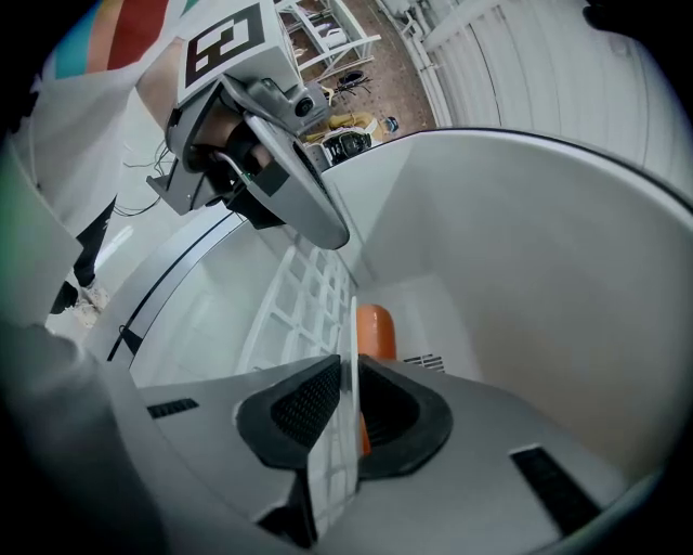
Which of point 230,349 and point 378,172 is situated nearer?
point 378,172

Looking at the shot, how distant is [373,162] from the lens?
0.158m

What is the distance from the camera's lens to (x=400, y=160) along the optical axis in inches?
6.07

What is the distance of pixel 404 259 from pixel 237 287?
0.944 feet

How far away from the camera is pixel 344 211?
201 millimetres

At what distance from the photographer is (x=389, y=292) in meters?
0.262

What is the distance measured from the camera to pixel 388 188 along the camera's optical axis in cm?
17.5

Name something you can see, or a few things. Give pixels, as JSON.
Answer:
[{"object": "thin clear plate", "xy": [334, 461]}, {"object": "white wire shelf", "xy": [290, 298]}]

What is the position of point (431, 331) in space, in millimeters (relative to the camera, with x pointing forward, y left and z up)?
(197, -112, -76)

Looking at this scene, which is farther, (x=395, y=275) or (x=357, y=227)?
(x=395, y=275)

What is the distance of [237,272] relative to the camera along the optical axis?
0.808 feet

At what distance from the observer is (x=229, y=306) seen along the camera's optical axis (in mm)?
276

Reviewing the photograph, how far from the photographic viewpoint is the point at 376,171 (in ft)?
0.540

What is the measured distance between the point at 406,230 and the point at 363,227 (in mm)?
58

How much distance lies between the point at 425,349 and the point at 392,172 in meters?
0.219

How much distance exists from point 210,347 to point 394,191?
37.4 centimetres

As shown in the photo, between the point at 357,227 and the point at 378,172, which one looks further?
the point at 357,227

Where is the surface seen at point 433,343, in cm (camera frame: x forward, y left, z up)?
(18.8, -11.2, -8.9)
